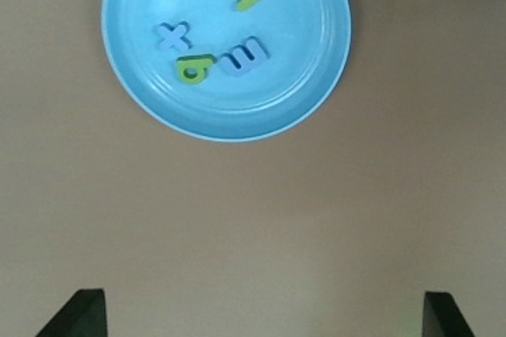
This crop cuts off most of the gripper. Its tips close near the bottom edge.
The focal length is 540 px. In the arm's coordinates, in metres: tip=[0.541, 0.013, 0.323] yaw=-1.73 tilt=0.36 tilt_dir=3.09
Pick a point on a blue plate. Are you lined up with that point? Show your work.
Blue plate: at (228, 27)
Going straight down, the gripper lands at: (268, 30)
Gap right in the picture ≈ -0.034 m
Gap up in the picture ≈ 0.005 m
Picture right, in the arm's axes = (cos(yaw), sin(yaw)) = (cos(-1.73), sin(-1.73)) = (-0.159, -0.987)
Picture up, in the arm's axes = (-sin(yaw), cos(yaw)) = (0.987, -0.159)
Move = gap right × picture right + gap up × picture up = -0.034 × (-0.159, -0.987) + 0.005 × (0.987, -0.159) = (0.010, 0.033) m
Goal = tip + move = (0.541, 0.013) + (0.010, 0.033) = (0.551, 0.046) m
Distance to move = √(0.010² + 0.033²) = 0.034 m
Lined up (within 0.02 m)? 0.034 ≥ 0.02, so no
